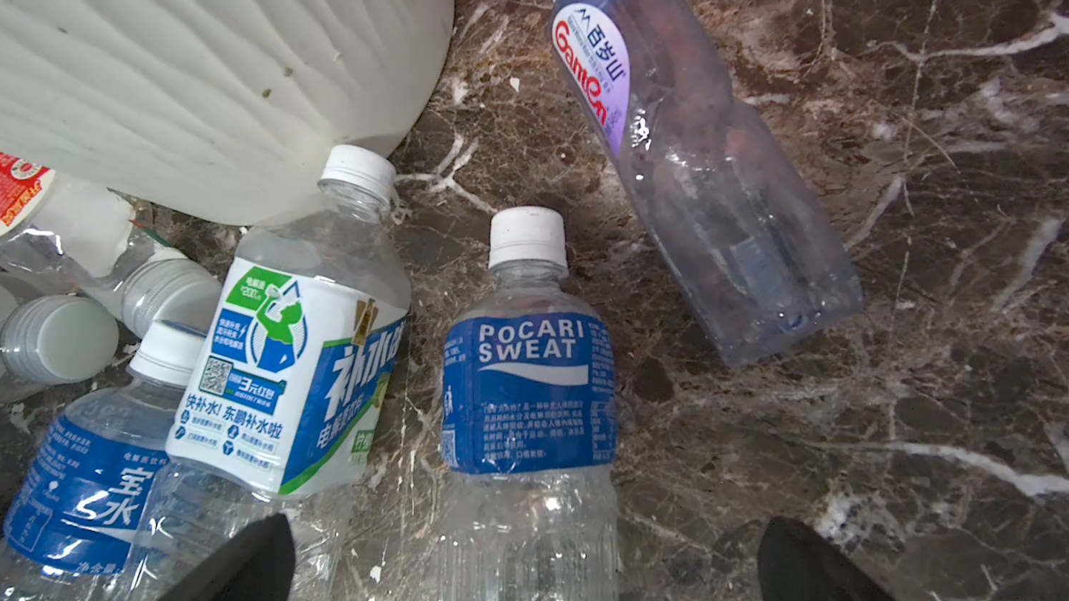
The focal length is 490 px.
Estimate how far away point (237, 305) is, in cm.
18.4
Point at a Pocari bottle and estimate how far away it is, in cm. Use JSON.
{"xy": [530, 550], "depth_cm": 14.7}
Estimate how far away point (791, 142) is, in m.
0.21
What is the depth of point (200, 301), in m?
0.24
